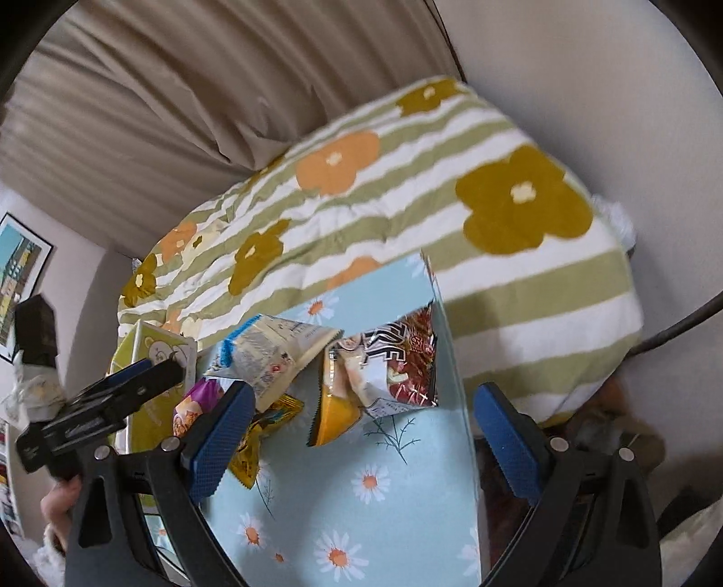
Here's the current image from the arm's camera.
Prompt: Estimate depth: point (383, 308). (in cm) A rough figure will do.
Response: The range from the camera to point (383, 308) is 26cm.

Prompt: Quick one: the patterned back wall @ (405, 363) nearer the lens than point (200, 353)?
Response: I can't find the patterned back wall in this picture.

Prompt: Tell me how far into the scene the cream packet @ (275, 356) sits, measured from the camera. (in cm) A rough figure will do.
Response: The z-distance from the camera to the cream packet @ (275, 356) is 24cm.

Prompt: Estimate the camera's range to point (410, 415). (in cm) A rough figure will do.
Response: Relative to the camera, point (410, 415) sits at a depth of 21cm.

